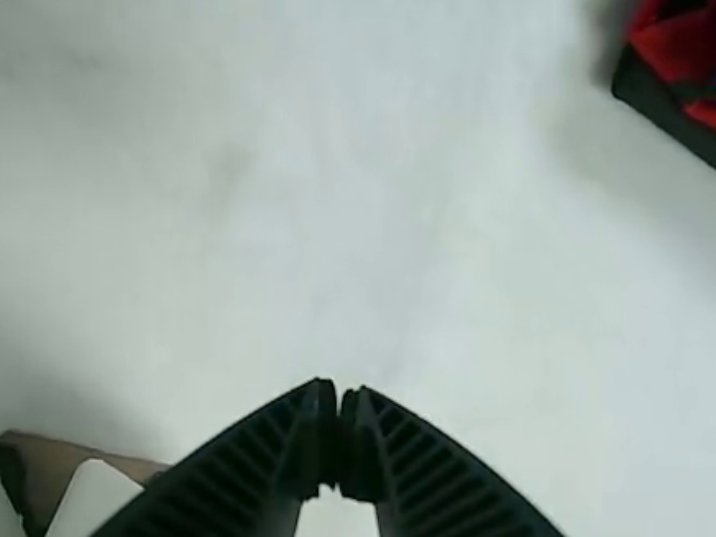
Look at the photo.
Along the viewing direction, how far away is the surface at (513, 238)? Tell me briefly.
Measured from the camera, the surface at (513, 238) is 22.8 centimetres away.
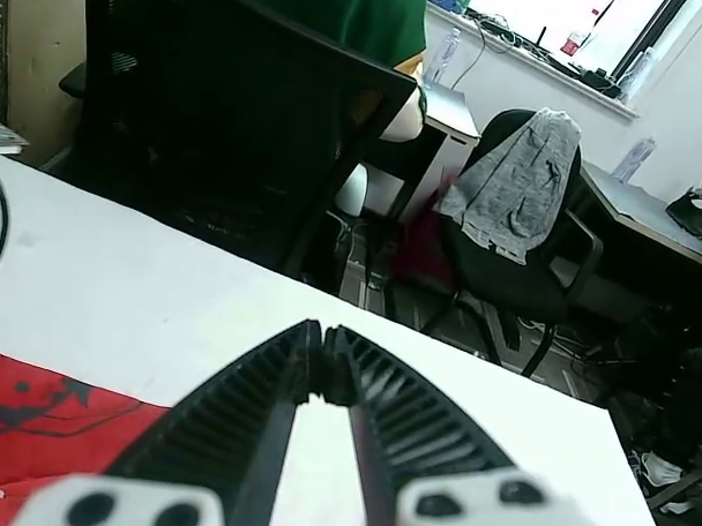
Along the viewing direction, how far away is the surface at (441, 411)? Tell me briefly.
Measured from the camera, the surface at (441, 411) is 9.8 centimetres away.
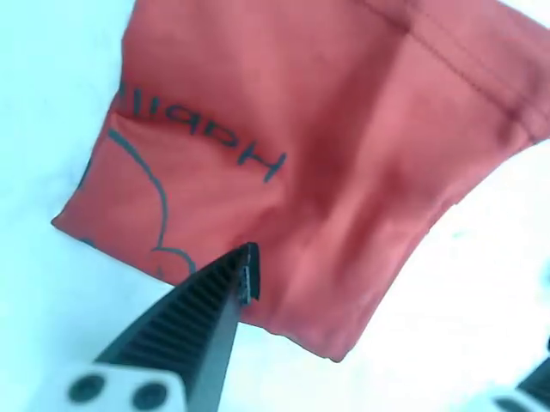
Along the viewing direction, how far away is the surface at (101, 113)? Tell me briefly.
Measured from the camera, the surface at (101, 113) is 17.1 centimetres away.
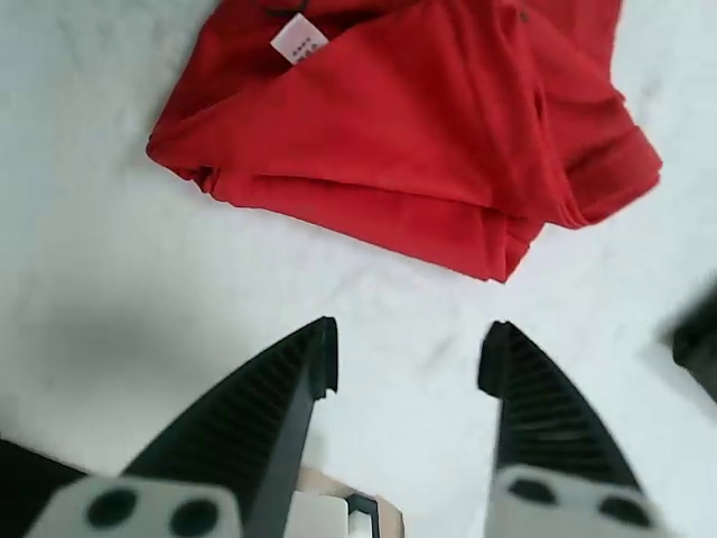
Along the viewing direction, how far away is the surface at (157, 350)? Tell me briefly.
Measured from the camera, the surface at (157, 350) is 25.0 centimetres away.
